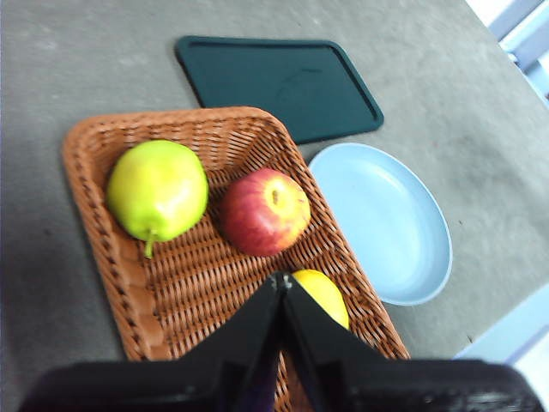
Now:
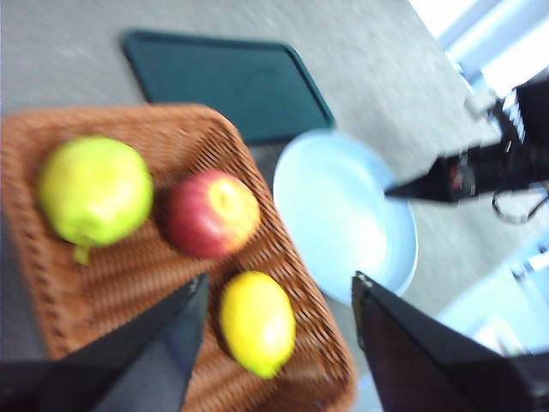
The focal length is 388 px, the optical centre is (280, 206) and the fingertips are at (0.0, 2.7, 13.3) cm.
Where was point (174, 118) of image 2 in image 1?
[227, 119]
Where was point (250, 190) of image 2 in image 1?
[300, 187]
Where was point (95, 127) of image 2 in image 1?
[154, 130]
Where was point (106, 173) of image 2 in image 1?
[169, 174]
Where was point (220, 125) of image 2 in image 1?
[270, 125]
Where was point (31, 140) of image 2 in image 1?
[99, 143]
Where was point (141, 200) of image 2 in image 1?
[198, 198]
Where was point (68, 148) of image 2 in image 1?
[133, 151]
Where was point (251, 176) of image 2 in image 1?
[302, 174]
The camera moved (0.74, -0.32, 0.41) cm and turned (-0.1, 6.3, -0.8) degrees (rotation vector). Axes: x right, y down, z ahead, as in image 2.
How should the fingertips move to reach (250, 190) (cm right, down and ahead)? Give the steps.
Same point in image 1: (300, 187)
Lens distortion: small
With the camera's turn undone = (300, 187) rotated by (0.1, -6.3, 0.8) degrees = (258, 186)
Shift in x = 258 - 250 = 8 px, too small to triangulate
Depth ≈ 33.7 cm
Right of the camera = (x - centre x) · depth / focal length = (250 - 280) · 33.7 / 388 = -2.6 cm
Down from the camera = (y - centre y) · depth / focal length = (190 - 206) · 33.7 / 388 = -1.4 cm
From the fingertips = (right, down, depth) - fingertips = (-2.6, -1.4, 33.7) - (0.0, 2.7, 13.3) = (-2.6, -4.1, 20.4) cm
Between the fingers? no
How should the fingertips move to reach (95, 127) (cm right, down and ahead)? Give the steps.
Same point in image 1: (154, 130)
Lens distortion: small, but the point shifts too little to triangulate reliably
Depth ≈ 30.5 cm
Right of the camera = (x - centre x) · depth / focal length = (95 - 280) · 30.5 / 388 = -14.5 cm
Down from the camera = (y - centre y) · depth / focal length = (127 - 206) · 30.5 / 388 = -6.2 cm
From the fingertips = (right, down, depth) - fingertips = (-14.5, -6.2, 30.5) - (0.0, 2.7, 13.3) = (-14.5, -8.9, 17.2) cm
Between the fingers? no
